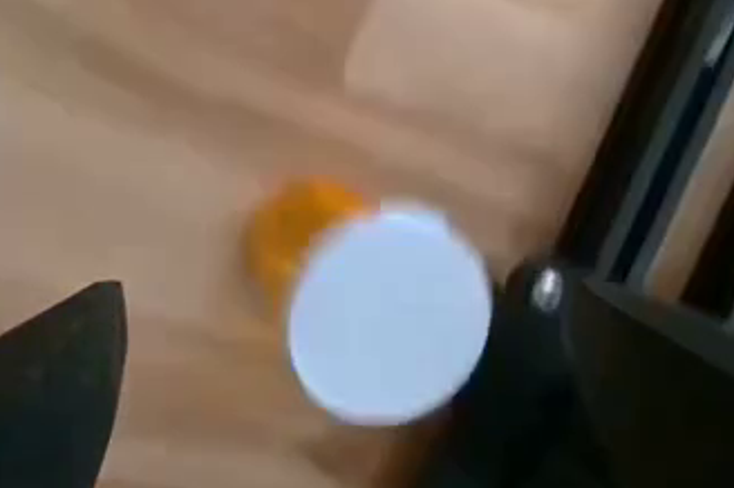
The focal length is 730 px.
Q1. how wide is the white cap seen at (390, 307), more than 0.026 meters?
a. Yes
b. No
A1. a. Yes

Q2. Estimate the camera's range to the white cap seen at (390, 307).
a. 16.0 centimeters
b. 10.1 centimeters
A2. a. 16.0 centimeters

